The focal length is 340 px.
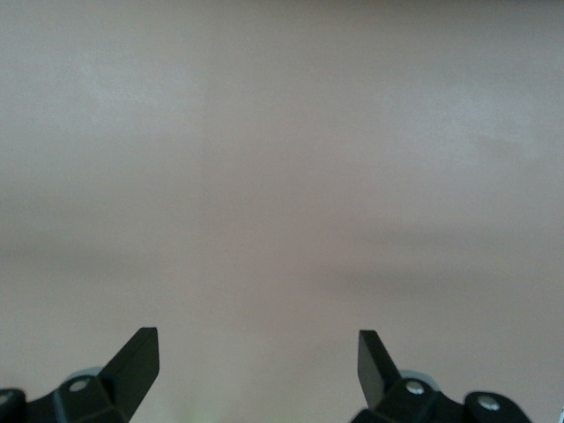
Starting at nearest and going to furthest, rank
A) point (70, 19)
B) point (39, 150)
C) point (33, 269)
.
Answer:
point (70, 19) → point (39, 150) → point (33, 269)

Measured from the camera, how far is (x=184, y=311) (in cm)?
62.4

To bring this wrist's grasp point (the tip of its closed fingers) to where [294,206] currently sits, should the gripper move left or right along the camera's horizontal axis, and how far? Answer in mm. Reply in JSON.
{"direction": "right", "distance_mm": 29}

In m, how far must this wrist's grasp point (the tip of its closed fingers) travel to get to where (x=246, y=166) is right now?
0.44

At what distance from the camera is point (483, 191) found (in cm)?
59.6

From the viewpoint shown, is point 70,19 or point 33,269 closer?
point 70,19

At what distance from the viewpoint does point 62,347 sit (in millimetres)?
632

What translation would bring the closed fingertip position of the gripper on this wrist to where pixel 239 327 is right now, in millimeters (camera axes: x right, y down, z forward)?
(-73, 153, 470)

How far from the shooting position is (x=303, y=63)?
0.55m

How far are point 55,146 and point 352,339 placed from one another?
0.62 metres

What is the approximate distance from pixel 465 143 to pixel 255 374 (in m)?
0.57

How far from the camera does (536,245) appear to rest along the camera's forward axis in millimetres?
618

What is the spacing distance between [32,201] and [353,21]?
61.2 cm

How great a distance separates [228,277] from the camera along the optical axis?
613mm

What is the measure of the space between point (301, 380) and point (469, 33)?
67.9 centimetres

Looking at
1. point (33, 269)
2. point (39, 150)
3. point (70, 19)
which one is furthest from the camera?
point (33, 269)

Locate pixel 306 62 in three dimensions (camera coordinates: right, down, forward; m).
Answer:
(0.035, -0.242, 0.546)

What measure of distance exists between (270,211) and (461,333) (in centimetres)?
43.6

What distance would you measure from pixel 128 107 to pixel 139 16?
0.14 m

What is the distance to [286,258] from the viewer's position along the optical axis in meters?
0.61

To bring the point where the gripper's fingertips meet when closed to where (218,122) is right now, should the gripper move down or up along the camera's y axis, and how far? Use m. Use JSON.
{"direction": "up", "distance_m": 0.209}

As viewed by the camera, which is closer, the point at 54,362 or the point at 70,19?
the point at 70,19

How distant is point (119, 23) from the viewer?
52.7 centimetres

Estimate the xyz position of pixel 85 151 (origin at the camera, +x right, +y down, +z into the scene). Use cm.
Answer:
(-33.0, -10.3, 56.4)

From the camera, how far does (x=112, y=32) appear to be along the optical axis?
52.9cm

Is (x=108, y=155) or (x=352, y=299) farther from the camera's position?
(x=352, y=299)

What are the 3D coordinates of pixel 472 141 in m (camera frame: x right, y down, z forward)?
(0.322, -0.122, 0.578)
